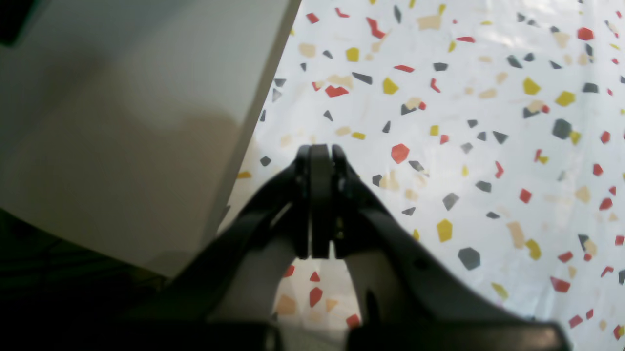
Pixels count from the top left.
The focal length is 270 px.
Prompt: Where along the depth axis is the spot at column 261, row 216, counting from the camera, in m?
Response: 0.079 m

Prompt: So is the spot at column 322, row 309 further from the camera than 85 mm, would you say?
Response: yes

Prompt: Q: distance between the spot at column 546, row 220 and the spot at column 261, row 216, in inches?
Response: 7.8 in

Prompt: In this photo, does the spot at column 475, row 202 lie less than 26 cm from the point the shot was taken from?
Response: yes

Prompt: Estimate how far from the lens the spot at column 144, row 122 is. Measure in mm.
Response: 208 mm

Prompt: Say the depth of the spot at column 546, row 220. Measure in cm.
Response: 17.7 cm

